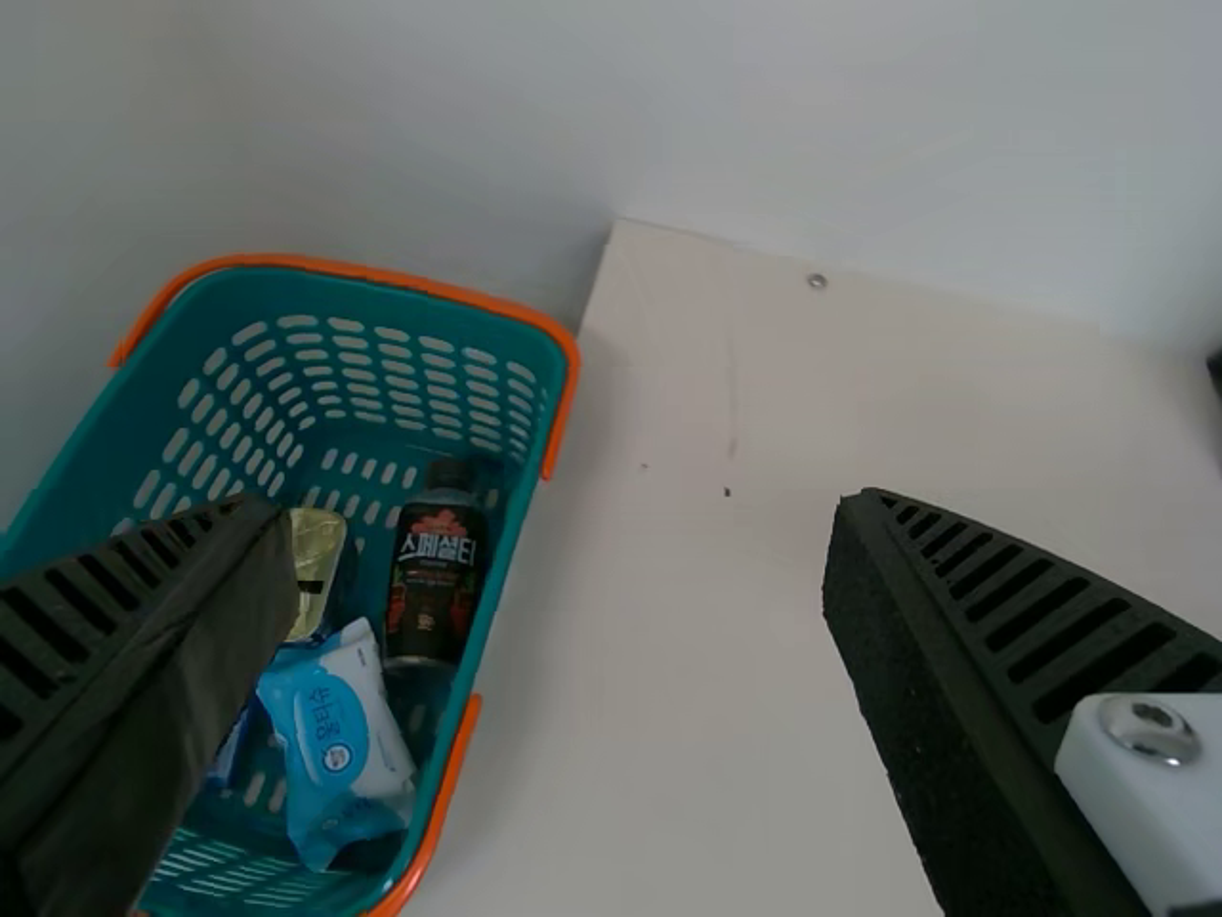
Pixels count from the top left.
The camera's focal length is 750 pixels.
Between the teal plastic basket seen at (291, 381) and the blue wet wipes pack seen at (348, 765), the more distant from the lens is the teal plastic basket.
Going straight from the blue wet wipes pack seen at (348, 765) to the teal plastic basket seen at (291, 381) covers 29.0cm.
